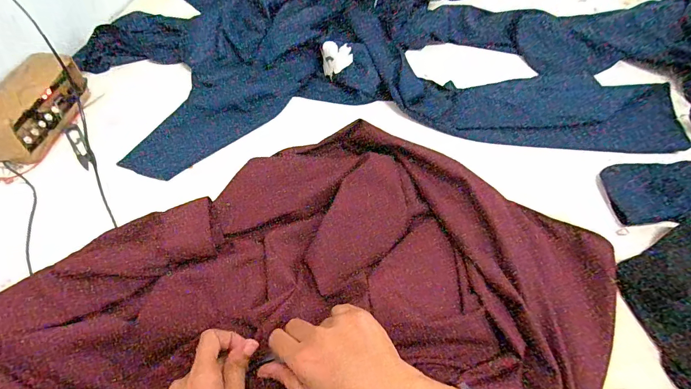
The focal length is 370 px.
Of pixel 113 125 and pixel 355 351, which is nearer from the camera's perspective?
pixel 355 351

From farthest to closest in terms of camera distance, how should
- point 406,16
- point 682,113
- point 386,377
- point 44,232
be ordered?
1. point 406,16
2. point 682,113
3. point 44,232
4. point 386,377

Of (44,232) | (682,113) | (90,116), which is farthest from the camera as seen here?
(682,113)

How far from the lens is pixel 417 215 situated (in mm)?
457

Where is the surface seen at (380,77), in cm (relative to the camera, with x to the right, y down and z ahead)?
(5.7, -19.9, 64.1)

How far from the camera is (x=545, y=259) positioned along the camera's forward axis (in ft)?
1.425

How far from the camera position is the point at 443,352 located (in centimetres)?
38.1

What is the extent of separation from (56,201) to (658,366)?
2.431 feet

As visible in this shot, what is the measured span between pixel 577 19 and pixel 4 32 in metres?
0.981

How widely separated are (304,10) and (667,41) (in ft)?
2.396

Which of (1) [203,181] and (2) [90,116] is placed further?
(2) [90,116]

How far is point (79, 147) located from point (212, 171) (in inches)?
8.93

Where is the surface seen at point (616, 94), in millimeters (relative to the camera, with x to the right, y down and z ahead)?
(464, -172, 687)

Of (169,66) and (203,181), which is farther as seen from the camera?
(169,66)

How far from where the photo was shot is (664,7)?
0.798m

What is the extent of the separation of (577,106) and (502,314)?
0.498m

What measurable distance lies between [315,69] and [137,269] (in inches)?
18.62

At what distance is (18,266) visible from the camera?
0.425 m

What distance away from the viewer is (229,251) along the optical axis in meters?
0.428

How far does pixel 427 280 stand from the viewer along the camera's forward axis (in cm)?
42.0

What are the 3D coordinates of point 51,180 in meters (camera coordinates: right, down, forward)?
(-0.427, -0.021, 0.504)

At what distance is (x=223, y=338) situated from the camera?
1.090 feet

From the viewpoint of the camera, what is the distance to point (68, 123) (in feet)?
1.876
